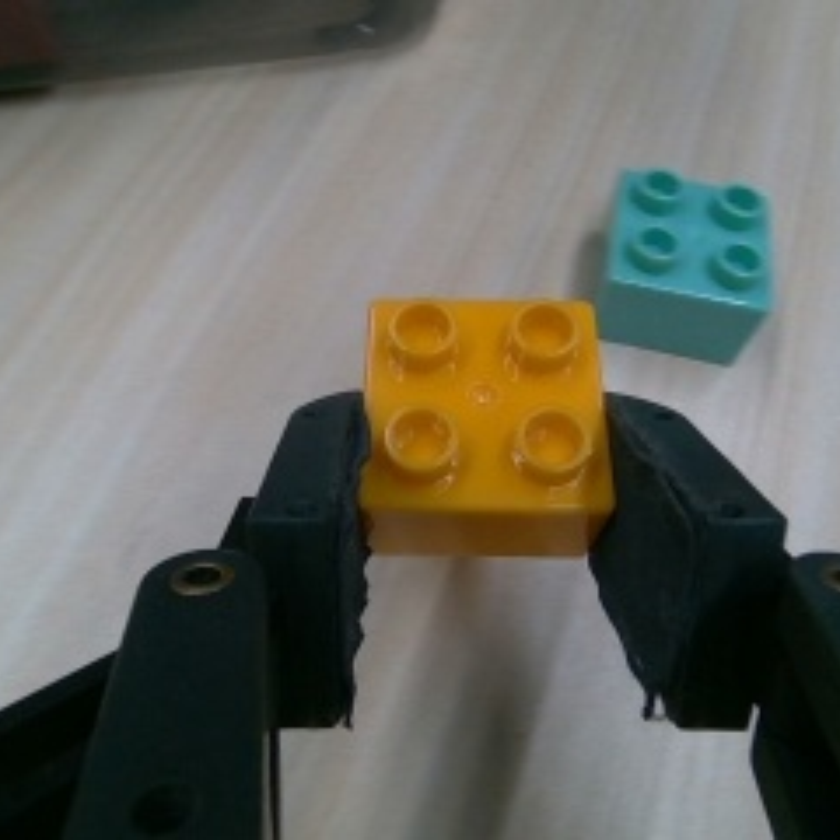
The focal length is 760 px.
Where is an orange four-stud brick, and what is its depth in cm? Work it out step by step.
Position in the image: (481, 428)
Edge pixels: (488, 302), (488, 554)
Span in the image = 554 - 302 = 252 px
Actual span ≈ 3.5 cm
Depth = focal length · actual span / span in the image = 760 · 3.5 / 252 = 10.6 cm
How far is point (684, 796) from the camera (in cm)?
12.0
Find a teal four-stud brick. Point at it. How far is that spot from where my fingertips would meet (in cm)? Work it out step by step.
Where the fingertips would meet: at (480, 470), depth ≈ 11.4 cm
Teal four-stud brick: at (691, 264), depth ≈ 14.9 cm
Ahead = object depth - fingertip depth = 14.9 - 11.4 = 3.5 cm
Right of the fingertips ≈ 4.4 cm
Down from the fingertips ≈ -3.8 cm
Straight-line distance = √(ahead² + right² + down²) = √(3.5² + 4.4² + (-3.8)²) = 6.8 cm
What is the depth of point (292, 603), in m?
0.076
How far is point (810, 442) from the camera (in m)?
0.153
